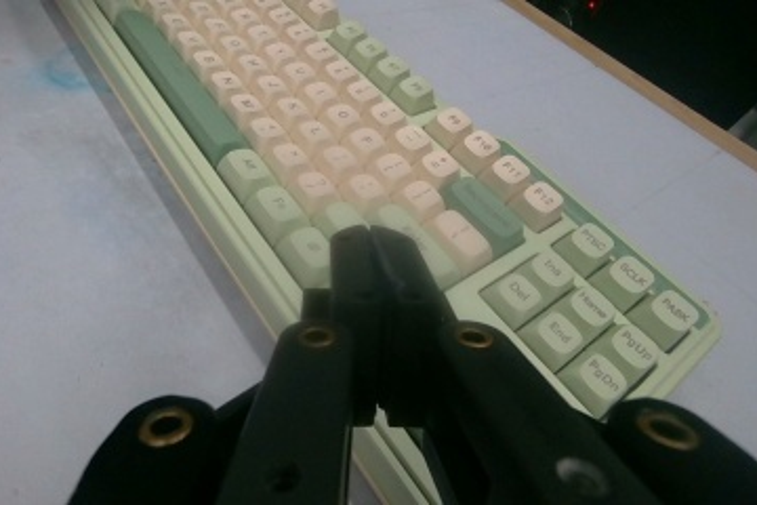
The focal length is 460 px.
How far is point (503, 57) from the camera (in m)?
0.371
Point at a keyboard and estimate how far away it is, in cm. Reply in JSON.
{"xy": [312, 142], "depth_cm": 19.9}
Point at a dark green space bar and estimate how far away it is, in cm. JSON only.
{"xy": [213, 131], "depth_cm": 19.2}
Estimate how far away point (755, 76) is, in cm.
126.0
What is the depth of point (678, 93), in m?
1.453
